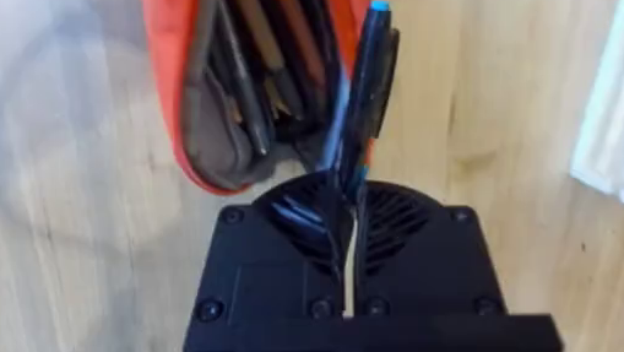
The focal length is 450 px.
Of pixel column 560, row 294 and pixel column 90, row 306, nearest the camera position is pixel column 90, row 306.
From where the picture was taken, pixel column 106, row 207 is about 29.4 centimetres away.
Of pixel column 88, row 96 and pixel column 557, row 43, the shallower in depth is pixel column 88, row 96.
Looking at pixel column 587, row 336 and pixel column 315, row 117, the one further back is pixel column 587, row 336.
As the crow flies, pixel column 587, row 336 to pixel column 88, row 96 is 52.9 centimetres.
